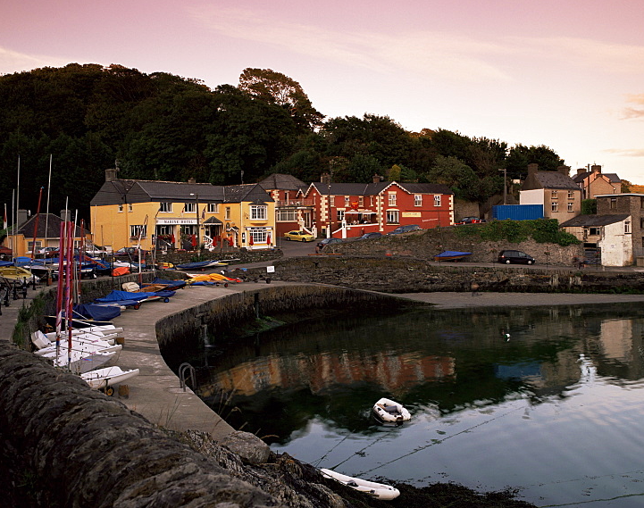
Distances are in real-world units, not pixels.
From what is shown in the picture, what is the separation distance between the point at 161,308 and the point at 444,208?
156ft

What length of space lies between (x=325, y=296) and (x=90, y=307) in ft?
73.0

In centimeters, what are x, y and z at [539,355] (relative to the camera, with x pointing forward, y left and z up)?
(2983, -1107, -520)

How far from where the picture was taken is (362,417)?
20437 mm

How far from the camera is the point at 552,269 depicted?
5434 centimetres

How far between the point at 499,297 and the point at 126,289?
29991 mm

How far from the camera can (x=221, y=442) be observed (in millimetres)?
10464

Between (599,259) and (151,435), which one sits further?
(599,259)

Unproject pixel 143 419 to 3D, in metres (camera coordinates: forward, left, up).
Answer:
(5.33, 1.58, -1.47)

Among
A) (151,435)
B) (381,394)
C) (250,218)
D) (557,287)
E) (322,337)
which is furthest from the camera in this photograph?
(250,218)

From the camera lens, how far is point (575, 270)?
175 ft

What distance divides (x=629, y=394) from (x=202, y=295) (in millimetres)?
24887

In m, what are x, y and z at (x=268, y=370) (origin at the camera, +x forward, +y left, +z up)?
(28.00, 2.51, -5.47)

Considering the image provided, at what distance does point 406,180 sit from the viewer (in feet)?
259

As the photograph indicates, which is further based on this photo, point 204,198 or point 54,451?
point 204,198

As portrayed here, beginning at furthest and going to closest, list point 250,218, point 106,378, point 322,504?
1. point 250,218
2. point 106,378
3. point 322,504

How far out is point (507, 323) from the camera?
39.5 metres

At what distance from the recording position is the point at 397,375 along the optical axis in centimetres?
2670

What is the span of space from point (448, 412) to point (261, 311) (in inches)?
863

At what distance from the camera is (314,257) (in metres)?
54.0

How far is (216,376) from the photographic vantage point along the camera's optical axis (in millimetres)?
26412

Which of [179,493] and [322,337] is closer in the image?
[179,493]

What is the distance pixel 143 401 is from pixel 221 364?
13.9m
